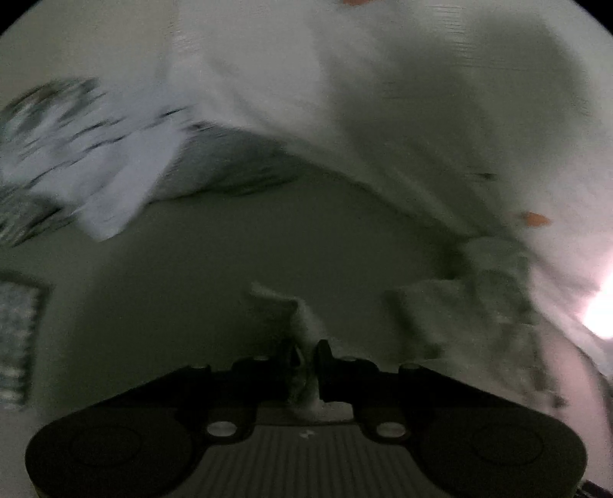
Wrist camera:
Q: Say the depth of the spot at pixel 397,71. In millimetres, please. Just the number.
A: 344
Q: Guess how far the spot at pixel 460,64 is from the lens. In millimetres, please. Just the number.
A: 289
Q: At what distance from the camera does the spot at pixel 546,281 appear, in millimetres? Just the number.
A: 437
Q: Find which of the spot at pixel 531,195 and the spot at pixel 427,335 lies farther from the camera.
A: spot at pixel 531,195
Q: Which object, the spot at pixel 131,377 or the spot at pixel 342,58, has more distance to the camera?
A: spot at pixel 342,58
Q: I want to know how far the spot at pixel 546,281 is from the spot at pixel 427,335. In millimetres, please. Just the number.
A: 426
Q: Please estimate how far the spot at pixel 397,71 lies from the spot at pixel 531,195. In millimetres, please. Just the number.
A: 298
